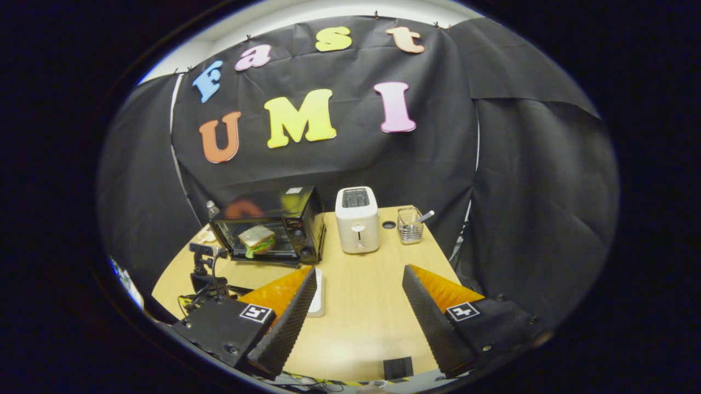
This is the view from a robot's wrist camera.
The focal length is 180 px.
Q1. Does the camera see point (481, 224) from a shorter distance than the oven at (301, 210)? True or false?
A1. False.

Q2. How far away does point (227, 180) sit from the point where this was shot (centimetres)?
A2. I'd say 83.7 centimetres.

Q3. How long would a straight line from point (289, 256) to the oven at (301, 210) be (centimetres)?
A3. roughly 18.2 centimetres

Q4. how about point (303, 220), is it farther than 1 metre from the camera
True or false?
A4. False.

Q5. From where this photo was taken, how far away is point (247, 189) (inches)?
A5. Its depth is about 34.0 inches.

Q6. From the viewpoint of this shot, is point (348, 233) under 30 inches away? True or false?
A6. True.

